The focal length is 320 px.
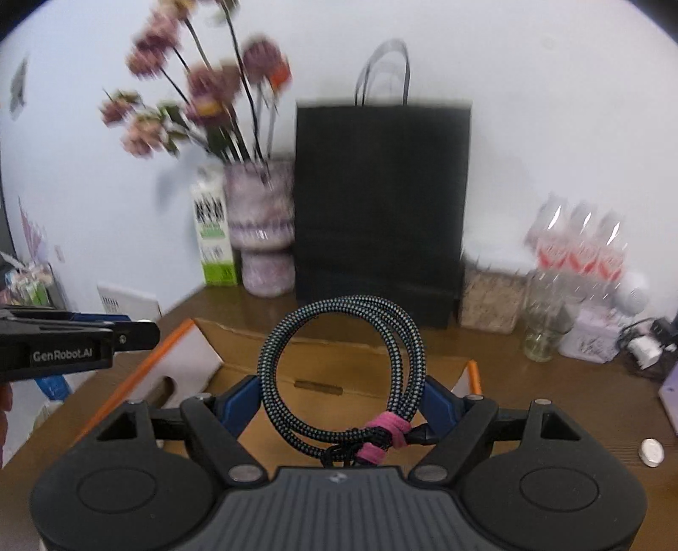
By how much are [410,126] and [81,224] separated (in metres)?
1.193

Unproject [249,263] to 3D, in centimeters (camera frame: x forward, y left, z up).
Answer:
(54.3, 16.1, 7.5)

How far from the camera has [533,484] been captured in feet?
0.152

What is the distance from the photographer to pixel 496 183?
1.451 feet

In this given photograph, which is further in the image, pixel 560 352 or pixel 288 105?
pixel 288 105

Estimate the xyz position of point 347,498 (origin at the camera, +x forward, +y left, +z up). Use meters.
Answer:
(0.049, -0.001, -0.035)

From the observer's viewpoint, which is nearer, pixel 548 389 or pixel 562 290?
pixel 548 389

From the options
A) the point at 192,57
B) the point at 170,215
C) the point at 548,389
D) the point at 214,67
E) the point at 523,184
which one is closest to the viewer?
the point at 214,67

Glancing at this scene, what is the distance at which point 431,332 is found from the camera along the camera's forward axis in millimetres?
466

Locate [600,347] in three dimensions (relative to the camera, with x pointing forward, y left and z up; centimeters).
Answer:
(36.5, -40.6, -6.4)

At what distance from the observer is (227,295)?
1.881 ft

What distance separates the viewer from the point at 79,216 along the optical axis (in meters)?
0.852

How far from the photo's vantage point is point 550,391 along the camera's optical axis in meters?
0.338

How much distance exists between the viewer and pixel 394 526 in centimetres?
4.2

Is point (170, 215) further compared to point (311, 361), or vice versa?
point (170, 215)

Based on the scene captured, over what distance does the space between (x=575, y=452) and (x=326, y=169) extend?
0.443 meters

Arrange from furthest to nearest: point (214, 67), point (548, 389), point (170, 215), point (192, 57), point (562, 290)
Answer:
1. point (170, 215)
2. point (192, 57)
3. point (562, 290)
4. point (548, 389)
5. point (214, 67)

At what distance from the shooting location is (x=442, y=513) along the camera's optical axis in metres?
0.044

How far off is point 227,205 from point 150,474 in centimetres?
51.7

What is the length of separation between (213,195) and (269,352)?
47.8 centimetres

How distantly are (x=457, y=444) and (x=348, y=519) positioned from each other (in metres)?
0.035

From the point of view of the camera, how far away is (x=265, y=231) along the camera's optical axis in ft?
1.614

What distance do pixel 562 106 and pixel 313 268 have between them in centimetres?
50.3
